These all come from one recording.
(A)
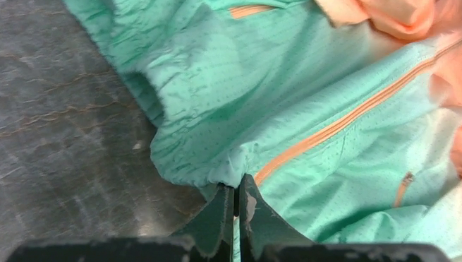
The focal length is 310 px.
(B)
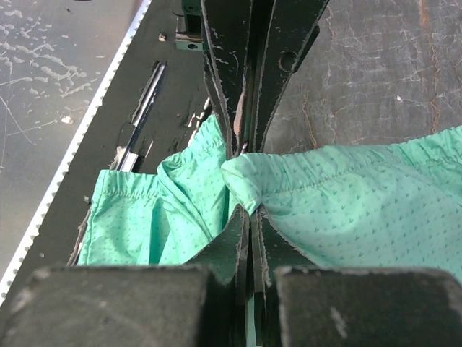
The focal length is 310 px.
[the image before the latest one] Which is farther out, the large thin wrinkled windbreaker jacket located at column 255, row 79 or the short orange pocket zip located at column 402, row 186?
the short orange pocket zip
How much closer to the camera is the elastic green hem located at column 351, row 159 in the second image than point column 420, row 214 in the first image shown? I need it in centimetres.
14.0 centimetres
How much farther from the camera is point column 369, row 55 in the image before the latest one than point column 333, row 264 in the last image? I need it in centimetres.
17.8 centimetres
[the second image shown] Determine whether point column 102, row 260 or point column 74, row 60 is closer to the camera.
point column 102, row 260
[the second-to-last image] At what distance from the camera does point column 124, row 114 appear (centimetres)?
19.3 centimetres
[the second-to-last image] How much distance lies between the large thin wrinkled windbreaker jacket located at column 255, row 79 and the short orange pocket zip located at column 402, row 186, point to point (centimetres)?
21.3 centimetres
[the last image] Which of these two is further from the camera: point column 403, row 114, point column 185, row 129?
point column 185, row 129
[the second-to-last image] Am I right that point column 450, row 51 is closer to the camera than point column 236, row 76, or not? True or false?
false
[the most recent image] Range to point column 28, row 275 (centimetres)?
29.3 centimetres
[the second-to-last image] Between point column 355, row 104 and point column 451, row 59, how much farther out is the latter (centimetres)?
15.9 centimetres
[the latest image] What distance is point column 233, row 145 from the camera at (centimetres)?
16.7 centimetres
